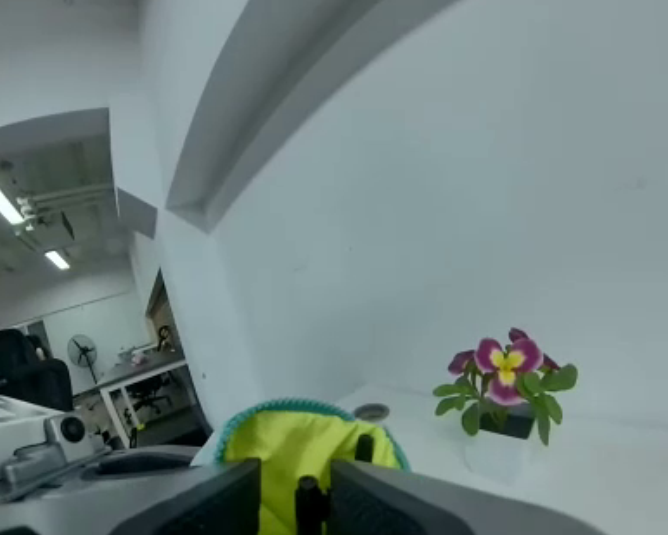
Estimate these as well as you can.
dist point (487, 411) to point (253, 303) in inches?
~30.9 inches

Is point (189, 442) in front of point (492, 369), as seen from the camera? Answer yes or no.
no

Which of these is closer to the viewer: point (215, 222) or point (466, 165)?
Point (466, 165) is closer.

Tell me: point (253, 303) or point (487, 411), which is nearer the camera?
Point (487, 411).

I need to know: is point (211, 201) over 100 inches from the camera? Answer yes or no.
no

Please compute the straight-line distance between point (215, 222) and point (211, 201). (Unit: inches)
The distance is about 3.3 inches.

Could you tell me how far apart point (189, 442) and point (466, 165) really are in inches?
My estimate is 58.9 inches.

